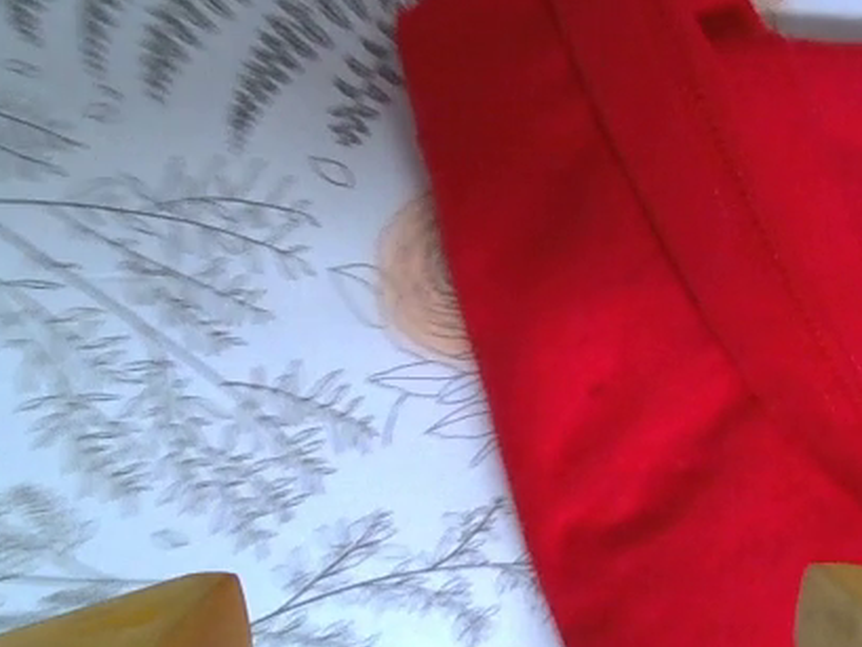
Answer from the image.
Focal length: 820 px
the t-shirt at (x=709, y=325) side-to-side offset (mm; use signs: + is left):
-39
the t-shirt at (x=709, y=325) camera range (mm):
166
